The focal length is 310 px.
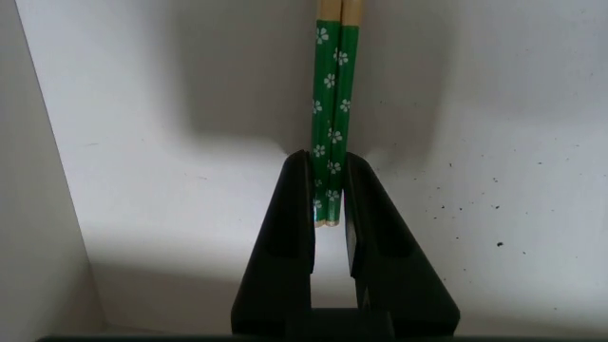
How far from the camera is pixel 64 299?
153 mm

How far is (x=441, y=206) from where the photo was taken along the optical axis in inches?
5.36

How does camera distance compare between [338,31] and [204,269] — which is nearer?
[338,31]

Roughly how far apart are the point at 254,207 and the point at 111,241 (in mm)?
81

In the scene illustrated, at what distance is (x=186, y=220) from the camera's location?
15.2 cm

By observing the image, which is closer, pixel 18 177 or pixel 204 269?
pixel 18 177

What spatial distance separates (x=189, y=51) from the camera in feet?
0.374

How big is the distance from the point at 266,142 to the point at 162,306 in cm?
12.7

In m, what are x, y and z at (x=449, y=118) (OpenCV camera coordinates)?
(0.057, -0.020, 0.120)

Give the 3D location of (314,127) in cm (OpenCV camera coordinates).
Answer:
(0.5, -1.5, 11.3)

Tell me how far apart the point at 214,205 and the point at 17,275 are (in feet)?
0.270

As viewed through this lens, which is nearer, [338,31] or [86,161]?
[338,31]

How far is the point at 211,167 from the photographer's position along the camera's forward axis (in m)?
0.137

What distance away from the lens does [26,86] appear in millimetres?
118

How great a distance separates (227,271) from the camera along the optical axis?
0.167 m

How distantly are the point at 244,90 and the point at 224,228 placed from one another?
70mm

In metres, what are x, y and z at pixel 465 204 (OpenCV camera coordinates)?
(0.071, 0.015, 0.136)

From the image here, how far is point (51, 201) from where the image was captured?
13.8 cm

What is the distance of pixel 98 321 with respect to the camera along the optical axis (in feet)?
0.591

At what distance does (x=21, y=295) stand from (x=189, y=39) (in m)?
0.128

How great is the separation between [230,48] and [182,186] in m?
0.066
